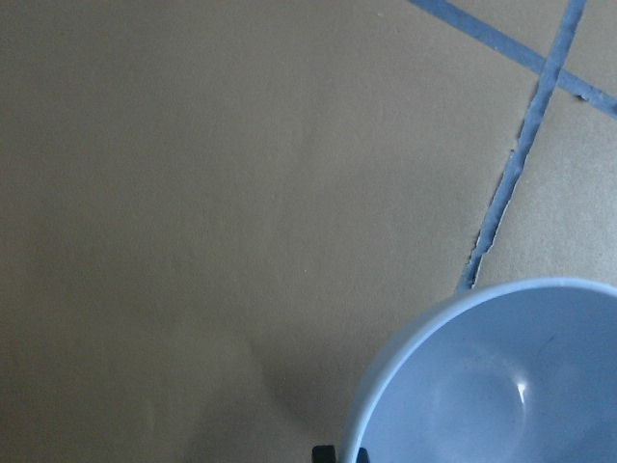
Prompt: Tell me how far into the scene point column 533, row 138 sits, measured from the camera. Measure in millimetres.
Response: The camera is separated from point column 533, row 138 by 232 mm.

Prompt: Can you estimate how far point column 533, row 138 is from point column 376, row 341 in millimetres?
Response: Between point column 376, row 341 and point column 533, row 138, the distance is 133 mm.

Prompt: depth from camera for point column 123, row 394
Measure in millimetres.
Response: The distance between the camera and point column 123, row 394 comes out to 194 mm.

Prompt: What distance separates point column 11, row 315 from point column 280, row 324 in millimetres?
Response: A straight line from point column 11, row 315 to point column 280, row 324 would be 113 mm long.

